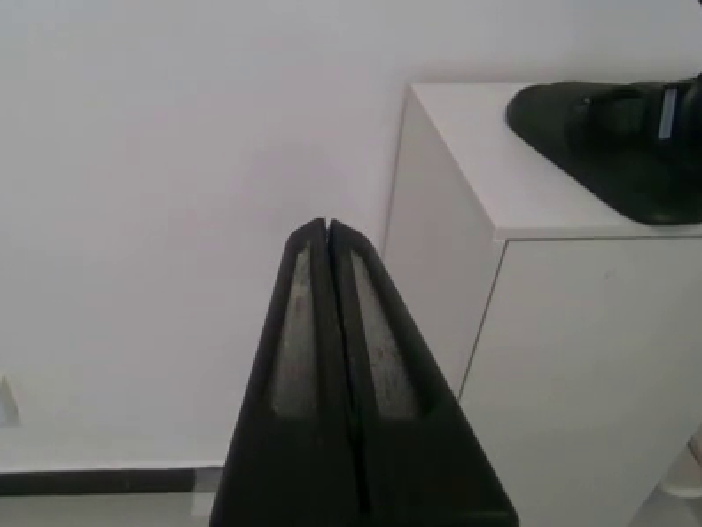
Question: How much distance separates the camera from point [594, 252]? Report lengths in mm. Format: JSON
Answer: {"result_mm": 355}

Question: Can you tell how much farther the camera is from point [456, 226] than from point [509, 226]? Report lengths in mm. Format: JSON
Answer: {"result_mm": 66}

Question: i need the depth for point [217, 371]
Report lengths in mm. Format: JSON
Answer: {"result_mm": 700}

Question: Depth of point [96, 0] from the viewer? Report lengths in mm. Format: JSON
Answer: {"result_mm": 442}

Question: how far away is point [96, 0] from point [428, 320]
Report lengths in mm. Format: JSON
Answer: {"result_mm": 370}

